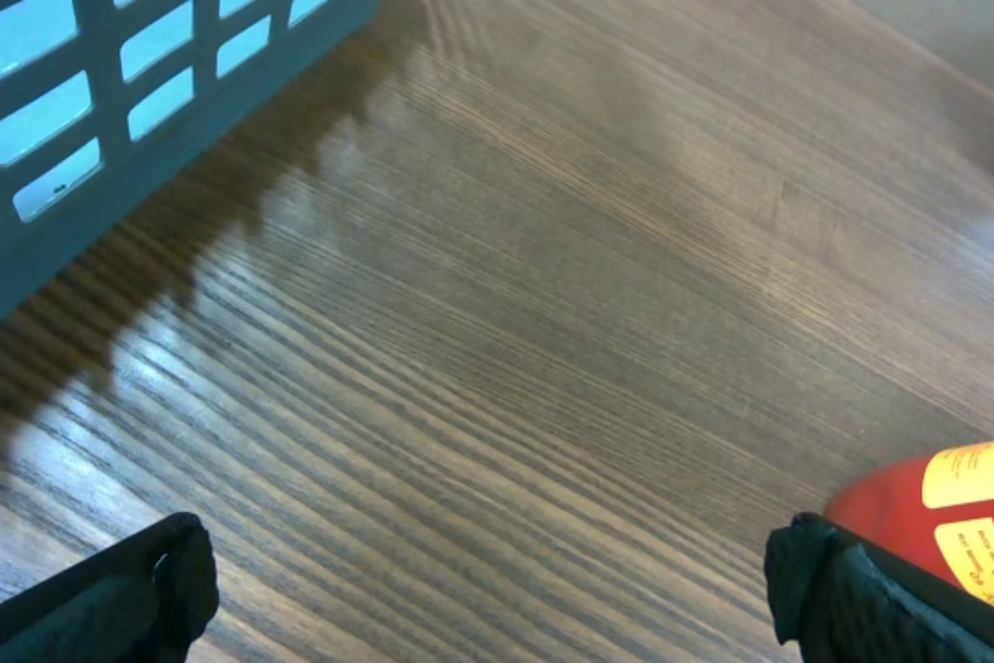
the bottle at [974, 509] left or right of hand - right
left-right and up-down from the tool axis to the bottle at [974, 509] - 15 centimetres right / 6 centimetres down
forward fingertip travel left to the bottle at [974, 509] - 7 centimetres
